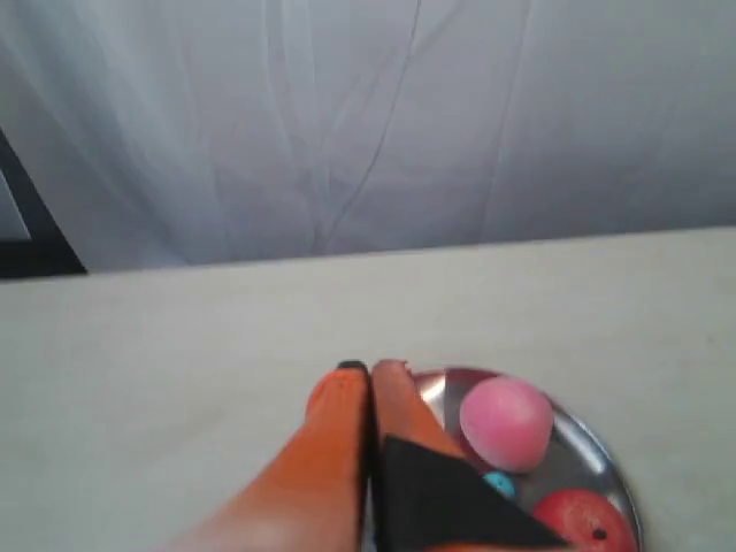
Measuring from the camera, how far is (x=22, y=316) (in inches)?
24.14

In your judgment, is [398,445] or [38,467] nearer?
[398,445]

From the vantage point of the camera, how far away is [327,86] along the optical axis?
70.4 centimetres

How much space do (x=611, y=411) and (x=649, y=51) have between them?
44.8cm

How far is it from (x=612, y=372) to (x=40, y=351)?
59.9 cm

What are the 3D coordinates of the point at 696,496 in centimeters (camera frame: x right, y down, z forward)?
(29.8, 22.2, 51.5)

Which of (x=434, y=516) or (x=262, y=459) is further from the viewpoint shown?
(x=262, y=459)

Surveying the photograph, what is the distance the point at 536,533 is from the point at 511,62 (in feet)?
2.345

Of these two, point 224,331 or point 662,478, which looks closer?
point 662,478

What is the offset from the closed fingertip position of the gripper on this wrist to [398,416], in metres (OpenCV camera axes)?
(0.004, -0.005, -0.029)

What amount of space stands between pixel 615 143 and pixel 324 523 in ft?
2.831

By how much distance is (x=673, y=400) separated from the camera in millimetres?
594

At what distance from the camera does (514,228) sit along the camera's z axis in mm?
916

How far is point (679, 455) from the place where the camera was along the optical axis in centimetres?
54.5

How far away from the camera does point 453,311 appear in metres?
0.666

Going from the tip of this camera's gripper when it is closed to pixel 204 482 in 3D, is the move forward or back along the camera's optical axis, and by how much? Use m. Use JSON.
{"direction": "forward", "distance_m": 0.374}

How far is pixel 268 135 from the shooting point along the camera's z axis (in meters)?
0.740

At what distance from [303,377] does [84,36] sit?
0.443m

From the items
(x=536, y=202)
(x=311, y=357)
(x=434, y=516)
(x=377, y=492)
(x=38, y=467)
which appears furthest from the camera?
(x=536, y=202)

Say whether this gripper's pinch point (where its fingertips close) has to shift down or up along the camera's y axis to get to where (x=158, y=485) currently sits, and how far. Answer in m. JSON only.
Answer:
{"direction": "down", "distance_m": 0.169}

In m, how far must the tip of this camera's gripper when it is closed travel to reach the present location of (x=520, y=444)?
0.403

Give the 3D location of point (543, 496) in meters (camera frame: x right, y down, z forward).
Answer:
(0.155, 0.214, 0.498)

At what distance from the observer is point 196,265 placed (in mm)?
883

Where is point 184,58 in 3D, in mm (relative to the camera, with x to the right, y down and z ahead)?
(-208, -221, 654)

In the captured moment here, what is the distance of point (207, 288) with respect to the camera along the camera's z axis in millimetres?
665

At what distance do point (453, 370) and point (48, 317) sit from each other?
1.425 ft

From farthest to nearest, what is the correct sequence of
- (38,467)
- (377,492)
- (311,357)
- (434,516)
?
(311,357) > (38,467) > (377,492) > (434,516)
